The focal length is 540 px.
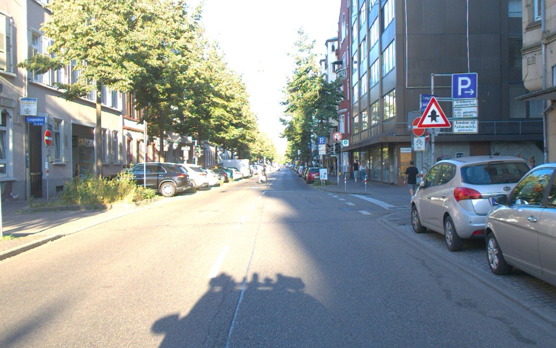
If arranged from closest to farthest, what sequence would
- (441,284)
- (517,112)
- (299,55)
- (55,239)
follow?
(441,284), (55,239), (517,112), (299,55)

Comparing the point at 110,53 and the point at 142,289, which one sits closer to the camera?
the point at 142,289

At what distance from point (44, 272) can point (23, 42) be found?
21.5 meters

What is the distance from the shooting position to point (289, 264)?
843 centimetres

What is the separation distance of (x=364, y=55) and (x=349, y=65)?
10.2 meters

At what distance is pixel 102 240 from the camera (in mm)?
11346

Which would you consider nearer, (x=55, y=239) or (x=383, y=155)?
(x=55, y=239)

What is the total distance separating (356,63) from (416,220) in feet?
146

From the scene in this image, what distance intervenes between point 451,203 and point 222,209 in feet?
35.7

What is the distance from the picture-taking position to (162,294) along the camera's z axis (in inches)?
259

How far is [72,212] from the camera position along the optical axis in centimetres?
1916

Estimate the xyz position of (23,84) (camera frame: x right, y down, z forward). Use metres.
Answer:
(-12.21, -4.08, 26.25)

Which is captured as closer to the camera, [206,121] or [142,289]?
[142,289]

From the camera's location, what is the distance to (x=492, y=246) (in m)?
7.62

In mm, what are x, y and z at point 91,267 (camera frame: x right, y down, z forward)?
(-2915, 1395, 8544)

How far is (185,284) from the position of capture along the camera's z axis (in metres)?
6.94

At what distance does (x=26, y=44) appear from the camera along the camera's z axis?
26273mm

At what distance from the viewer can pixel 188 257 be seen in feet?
30.2

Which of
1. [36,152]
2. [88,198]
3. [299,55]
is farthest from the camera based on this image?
[299,55]

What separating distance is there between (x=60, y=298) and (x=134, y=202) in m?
15.4

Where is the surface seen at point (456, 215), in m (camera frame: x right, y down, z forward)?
(3.11, 0.69, 9.34)

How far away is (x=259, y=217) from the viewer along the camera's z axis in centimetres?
1576

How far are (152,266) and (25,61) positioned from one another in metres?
17.9
